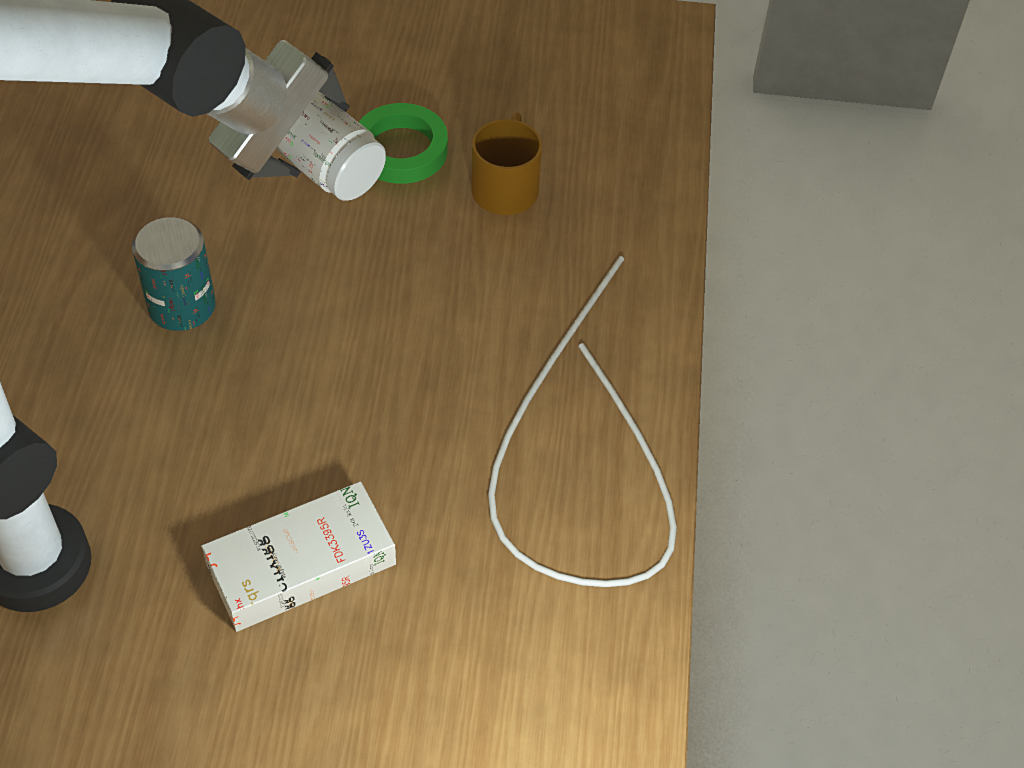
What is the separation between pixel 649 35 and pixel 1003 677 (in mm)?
1146

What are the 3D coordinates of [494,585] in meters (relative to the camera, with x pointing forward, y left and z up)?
(1.470, 0.017, -0.197)

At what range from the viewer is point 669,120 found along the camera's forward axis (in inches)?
73.28

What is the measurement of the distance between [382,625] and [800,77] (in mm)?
1950

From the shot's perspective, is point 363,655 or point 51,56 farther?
point 363,655

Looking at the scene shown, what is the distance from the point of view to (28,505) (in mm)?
1320

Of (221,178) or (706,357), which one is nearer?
(221,178)

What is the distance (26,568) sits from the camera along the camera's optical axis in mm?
1408

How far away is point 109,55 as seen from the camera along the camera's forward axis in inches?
43.93

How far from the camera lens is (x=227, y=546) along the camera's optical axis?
144.1 centimetres

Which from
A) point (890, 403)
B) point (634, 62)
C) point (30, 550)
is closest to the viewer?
point (30, 550)

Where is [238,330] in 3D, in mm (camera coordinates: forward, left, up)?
(1645, 299, 58)

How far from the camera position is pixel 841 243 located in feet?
9.38

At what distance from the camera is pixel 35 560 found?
4.608 ft

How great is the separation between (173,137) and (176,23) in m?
0.66

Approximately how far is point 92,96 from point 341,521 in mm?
716

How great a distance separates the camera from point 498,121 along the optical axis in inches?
68.55
